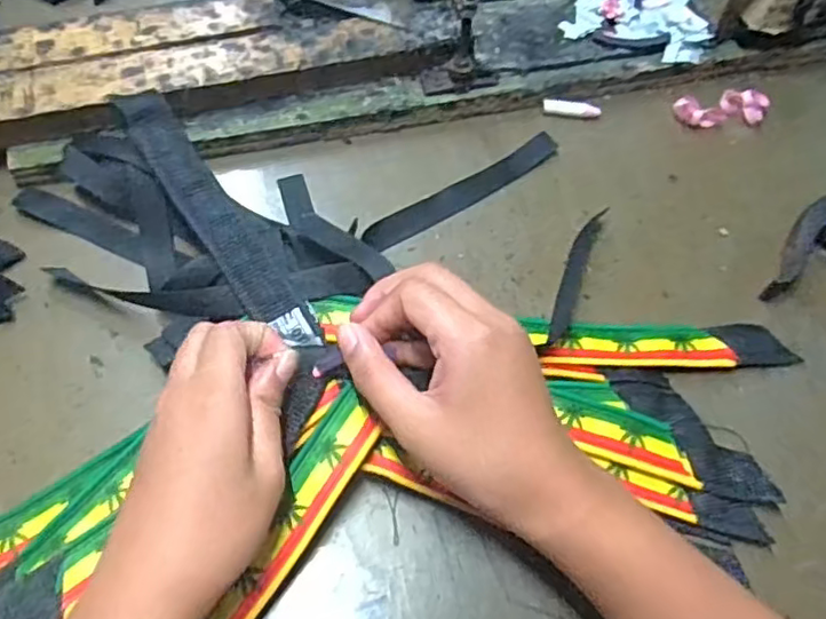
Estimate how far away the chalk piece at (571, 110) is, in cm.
47.4
